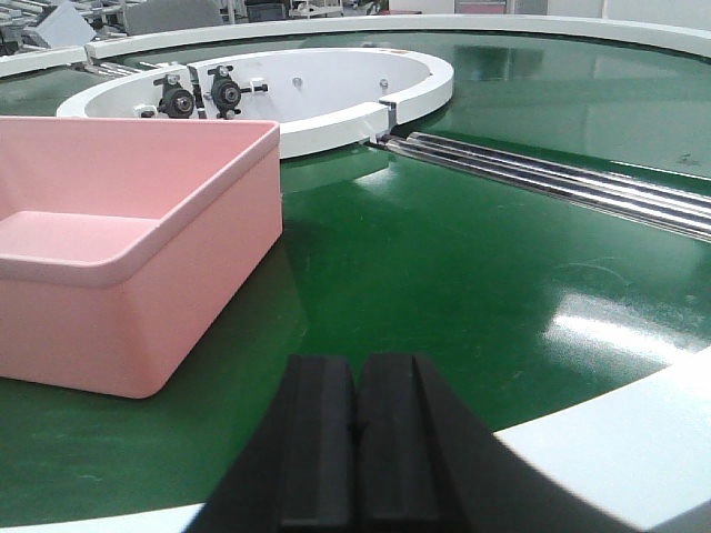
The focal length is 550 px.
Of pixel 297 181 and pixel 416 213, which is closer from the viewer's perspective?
pixel 416 213

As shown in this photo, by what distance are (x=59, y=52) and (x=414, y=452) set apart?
156.3 centimetres

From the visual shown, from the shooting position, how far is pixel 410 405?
97 millimetres

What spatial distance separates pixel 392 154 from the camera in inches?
26.27

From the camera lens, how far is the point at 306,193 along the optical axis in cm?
57.9

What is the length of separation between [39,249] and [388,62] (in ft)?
2.48

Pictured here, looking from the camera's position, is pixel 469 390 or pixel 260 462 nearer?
pixel 260 462

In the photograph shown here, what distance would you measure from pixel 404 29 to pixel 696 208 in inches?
48.68

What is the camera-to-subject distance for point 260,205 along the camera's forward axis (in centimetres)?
43.0

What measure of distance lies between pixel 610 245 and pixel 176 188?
1.246ft

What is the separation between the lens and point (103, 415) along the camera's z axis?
12.41 inches

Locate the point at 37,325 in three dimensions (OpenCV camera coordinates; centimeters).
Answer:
(-17.2, 4.3, 30.4)

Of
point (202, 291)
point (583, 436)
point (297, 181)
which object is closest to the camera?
point (583, 436)

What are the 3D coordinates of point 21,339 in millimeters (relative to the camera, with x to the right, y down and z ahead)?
(-186, 52, 313)

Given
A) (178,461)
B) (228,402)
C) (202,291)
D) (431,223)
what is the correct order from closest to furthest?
(178,461)
(228,402)
(202,291)
(431,223)

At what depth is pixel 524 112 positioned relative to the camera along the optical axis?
787 millimetres

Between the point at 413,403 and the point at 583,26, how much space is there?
4.613ft

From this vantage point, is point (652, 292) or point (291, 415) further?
point (652, 292)

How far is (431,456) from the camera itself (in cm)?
8.4

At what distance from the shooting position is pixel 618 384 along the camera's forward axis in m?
0.31

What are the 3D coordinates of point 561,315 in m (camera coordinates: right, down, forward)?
(0.139, 0.045, 0.366)

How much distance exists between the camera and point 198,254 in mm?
348

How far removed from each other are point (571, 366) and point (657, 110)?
22.49 inches
